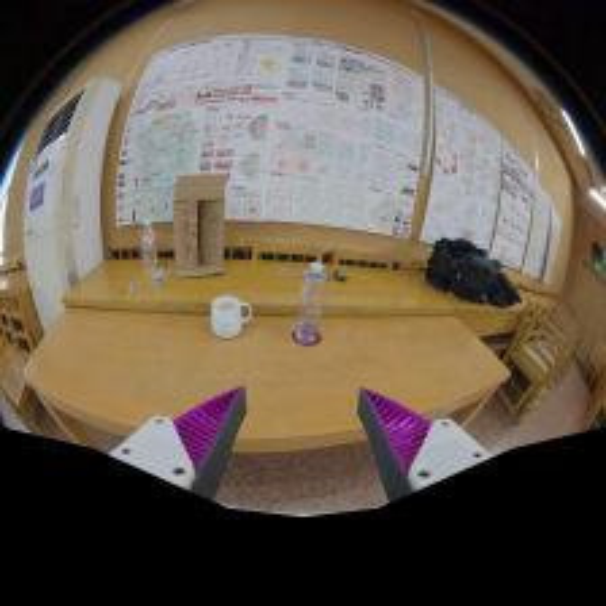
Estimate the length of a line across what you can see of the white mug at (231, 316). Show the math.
Physical span ≈ 11.1 cm
Opposite edges: (231, 298), (231, 336)
Span in pixels = 336 - 298 = 38 px
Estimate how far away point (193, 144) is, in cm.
84.2
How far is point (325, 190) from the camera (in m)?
1.073
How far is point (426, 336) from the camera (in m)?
0.797
